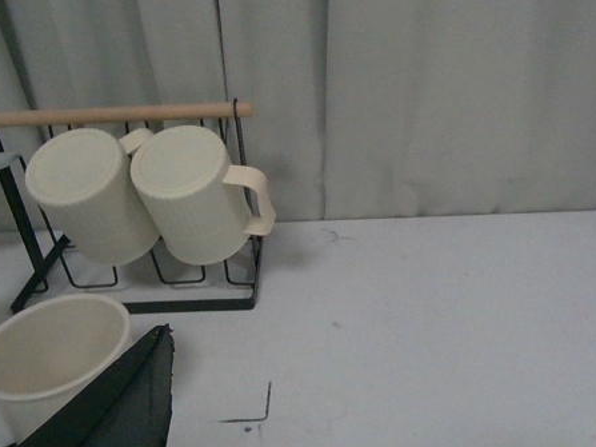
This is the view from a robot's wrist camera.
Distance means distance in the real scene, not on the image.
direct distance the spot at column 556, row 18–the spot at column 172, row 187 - 370 mm
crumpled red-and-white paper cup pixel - no crumpled red-and-white paper cup visible
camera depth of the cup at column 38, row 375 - 388 mm
